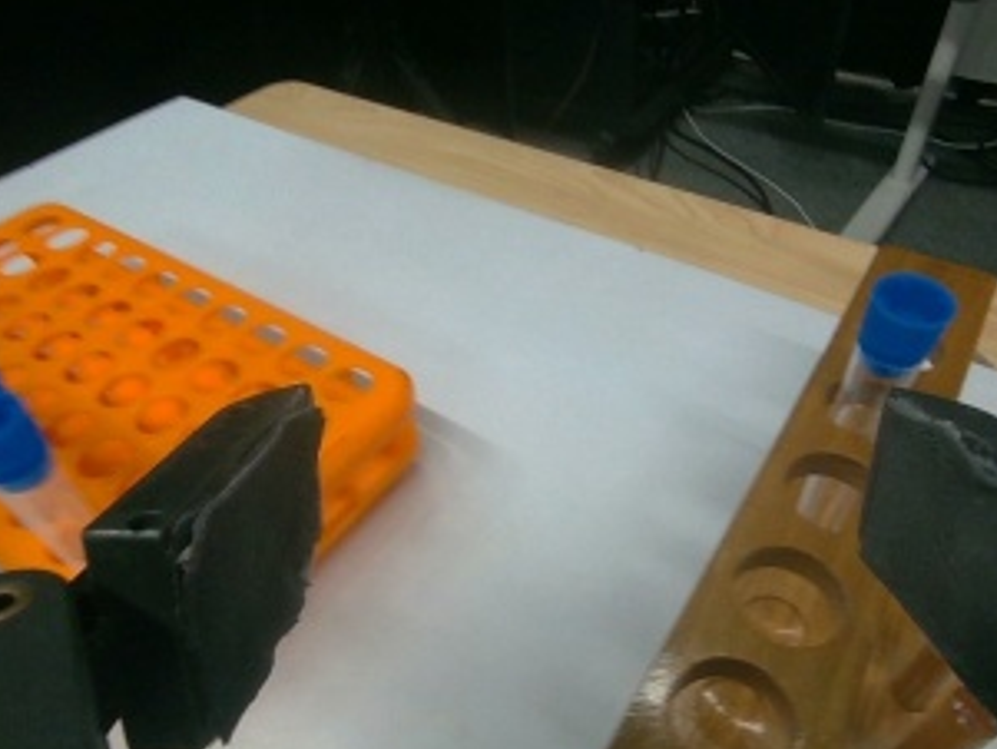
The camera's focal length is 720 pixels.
Looking at the picture, what's the actual width of the blue cap at pixel column 912, row 306?

About 0.014 m.

What's the real length of the blue cap at pixel column 912, row 306, longest dimension?

About 0.023 m.

For the log: distance between the orange rack at pixel column 127, row 343 and the blue cap at pixel column 912, row 306?

About 0.265 m.

